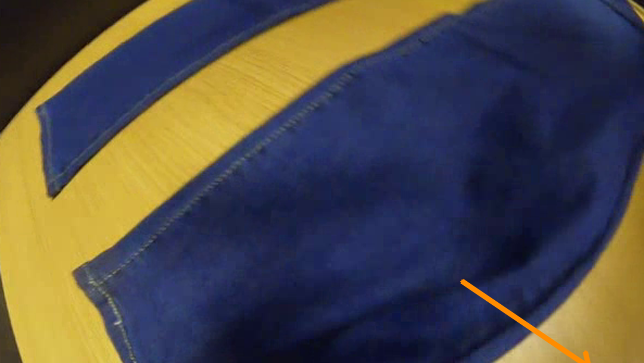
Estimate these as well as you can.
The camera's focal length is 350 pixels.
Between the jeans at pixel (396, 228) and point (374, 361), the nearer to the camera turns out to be point (374, 361).
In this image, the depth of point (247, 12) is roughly 0.322 metres.
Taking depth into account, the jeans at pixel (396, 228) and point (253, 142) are 0.105 metres apart.
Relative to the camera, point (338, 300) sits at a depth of 0.147 metres.
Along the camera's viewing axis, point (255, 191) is 0.192 metres out.
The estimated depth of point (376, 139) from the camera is 0.194 metres.
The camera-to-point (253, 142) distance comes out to 0.211 metres.
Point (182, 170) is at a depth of 0.217 metres.
